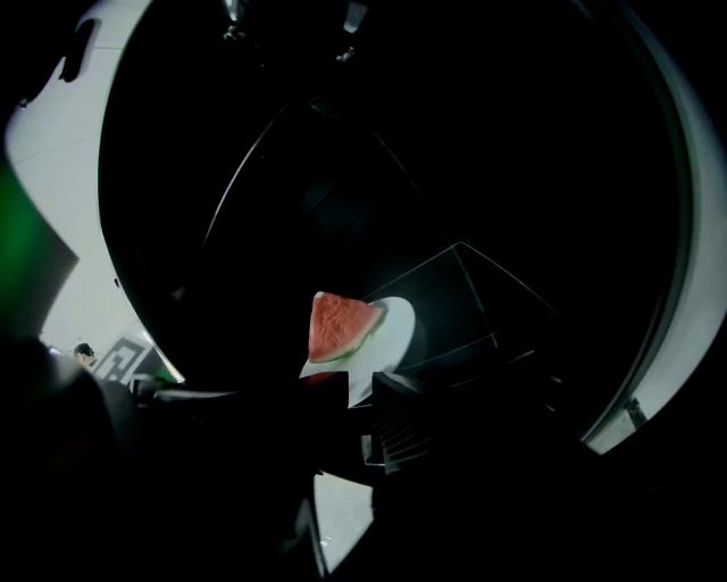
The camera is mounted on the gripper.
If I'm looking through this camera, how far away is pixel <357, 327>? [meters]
Approx. 0.185 m
